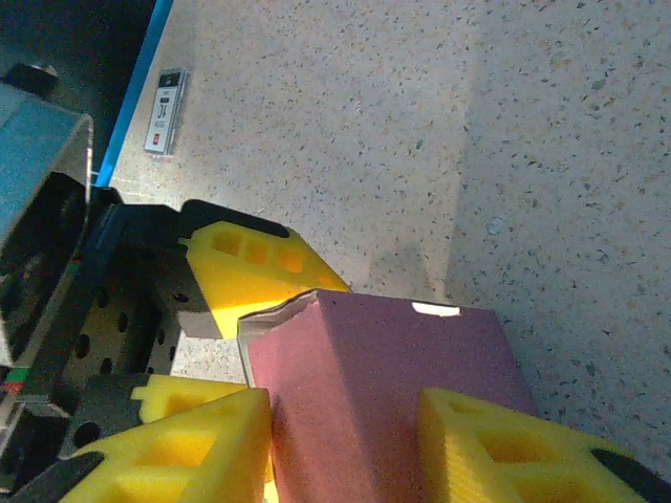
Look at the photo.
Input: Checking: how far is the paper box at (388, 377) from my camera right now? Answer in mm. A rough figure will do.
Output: 99 millimetres
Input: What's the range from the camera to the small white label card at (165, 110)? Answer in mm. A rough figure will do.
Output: 416 millimetres
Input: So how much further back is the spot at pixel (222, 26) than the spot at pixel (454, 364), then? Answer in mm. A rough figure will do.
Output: 247 millimetres
